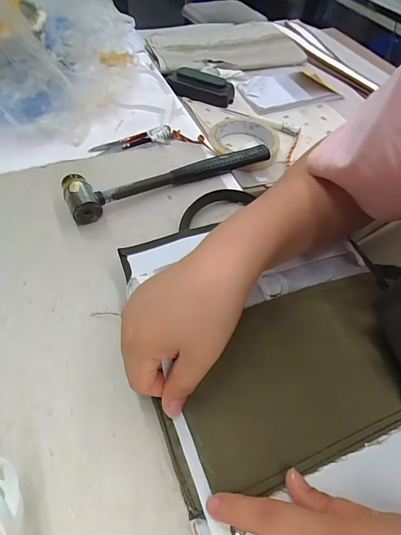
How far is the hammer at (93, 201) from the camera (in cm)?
40.4
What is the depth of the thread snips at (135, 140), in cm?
45.1
